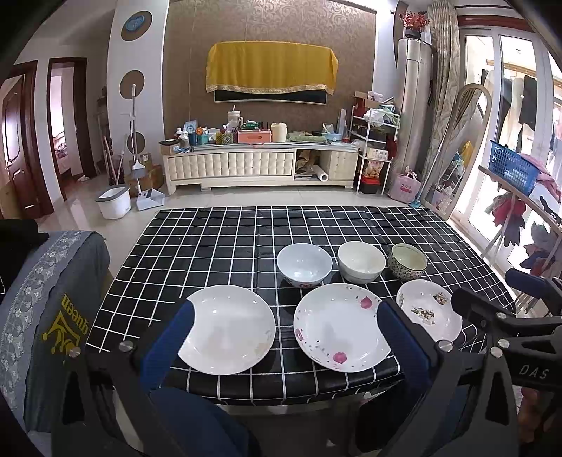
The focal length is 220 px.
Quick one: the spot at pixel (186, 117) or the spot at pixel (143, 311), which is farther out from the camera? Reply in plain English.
Of the pair the spot at pixel (143, 311) and the spot at pixel (186, 117), the one farther out is the spot at pixel (186, 117).
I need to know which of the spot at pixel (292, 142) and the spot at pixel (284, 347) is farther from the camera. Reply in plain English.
Measured from the camera, the farther of the spot at pixel (292, 142) and the spot at pixel (284, 347) is the spot at pixel (292, 142).
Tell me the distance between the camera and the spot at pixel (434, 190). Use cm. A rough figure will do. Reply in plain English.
Relative to the camera, the spot at pixel (434, 190) sits at a depth of 185cm.
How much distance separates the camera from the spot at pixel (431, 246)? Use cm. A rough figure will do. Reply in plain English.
Relative to the camera, the spot at pixel (431, 246) sits at a depth of 59cm.
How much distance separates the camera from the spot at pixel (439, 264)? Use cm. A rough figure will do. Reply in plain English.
The photo places the spot at pixel (439, 264) at a depth of 52cm.
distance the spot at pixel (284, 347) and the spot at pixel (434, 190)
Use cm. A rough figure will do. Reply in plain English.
Measured in 3D, the distance from the spot at pixel (284, 347) to the spot at pixel (434, 190) is 231cm.
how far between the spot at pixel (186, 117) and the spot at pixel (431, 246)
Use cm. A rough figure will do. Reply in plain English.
distance from the spot at pixel (186, 117) to the spot at pixel (431, 246) is roughly 215cm
